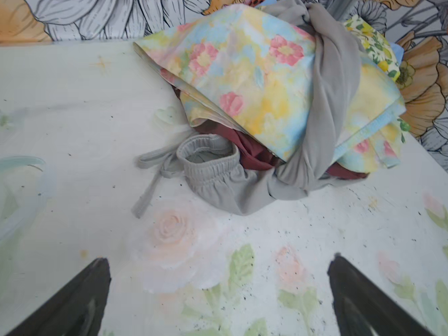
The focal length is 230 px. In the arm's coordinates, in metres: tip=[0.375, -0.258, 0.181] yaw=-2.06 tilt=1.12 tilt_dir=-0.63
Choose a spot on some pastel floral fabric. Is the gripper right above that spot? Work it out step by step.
Pastel floral fabric: at (248, 82)
Going straight down, the gripper lands at: (172, 302)
Error right in the picture: about 0.060 m
Error up in the picture: about 0.213 m
Picture right, in the arm's axes = (cos(yaw), sin(yaw)) = (cos(-2.06), sin(-2.06)) = (-0.470, -0.883)
Picture up, in the arm's axes = (-sin(yaw), cos(yaw)) = (0.883, -0.470)
Move = error right * picture right + error up * picture up = 0.060 * (-0.470, -0.883) + 0.213 * (0.883, -0.470) = (0.160, -0.153) m
Goal = tip + move = (0.375, -0.258) + (0.160, -0.153) = (0.535, -0.411) m
Distance to move = sqrt(0.160^2 + (-0.153)^2) = 0.221 m
Lined up (within 0.02 m)? 0.221 >= 0.02, so no
